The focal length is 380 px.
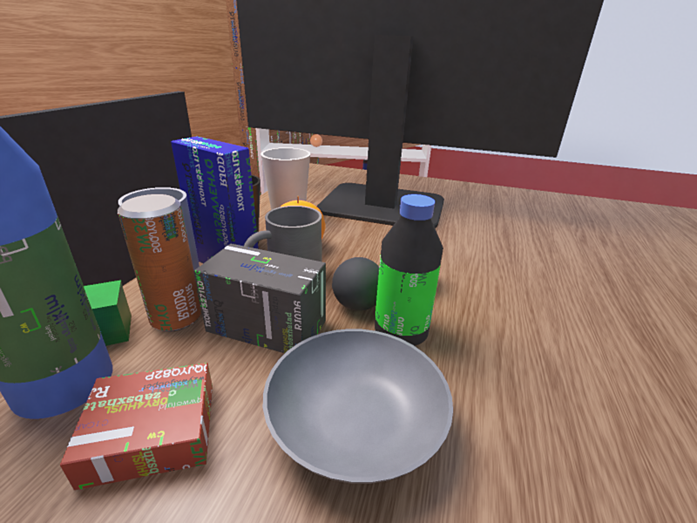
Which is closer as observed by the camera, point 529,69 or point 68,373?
point 68,373

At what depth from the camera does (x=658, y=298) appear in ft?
1.59

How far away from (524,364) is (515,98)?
413mm

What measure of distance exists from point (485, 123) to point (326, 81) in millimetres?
273

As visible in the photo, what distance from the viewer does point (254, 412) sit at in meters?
0.32

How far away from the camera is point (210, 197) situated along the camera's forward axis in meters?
0.45

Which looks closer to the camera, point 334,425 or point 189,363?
point 334,425

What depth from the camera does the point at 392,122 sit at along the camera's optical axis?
624mm

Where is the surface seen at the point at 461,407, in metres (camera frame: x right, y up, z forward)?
(0.097, -0.125, 0.327)

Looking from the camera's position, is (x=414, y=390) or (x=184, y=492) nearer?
(x=184, y=492)

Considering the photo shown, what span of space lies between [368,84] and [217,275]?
1.441 feet

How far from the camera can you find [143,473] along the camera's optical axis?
0.27m

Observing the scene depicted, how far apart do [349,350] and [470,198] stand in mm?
538

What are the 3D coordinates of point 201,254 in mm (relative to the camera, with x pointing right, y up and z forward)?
(-197, 9, 514)

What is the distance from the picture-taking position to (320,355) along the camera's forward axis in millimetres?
348

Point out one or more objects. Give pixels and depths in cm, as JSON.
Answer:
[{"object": "box", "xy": [216, 193], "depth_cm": 44.1}, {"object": "block", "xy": [111, 311], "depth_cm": 36.4}, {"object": "ball", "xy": [356, 283], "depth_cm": 40.5}, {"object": "monitor", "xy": [414, 79], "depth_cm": 60.9}]

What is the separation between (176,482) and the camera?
0.27m

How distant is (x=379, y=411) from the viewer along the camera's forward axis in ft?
1.04
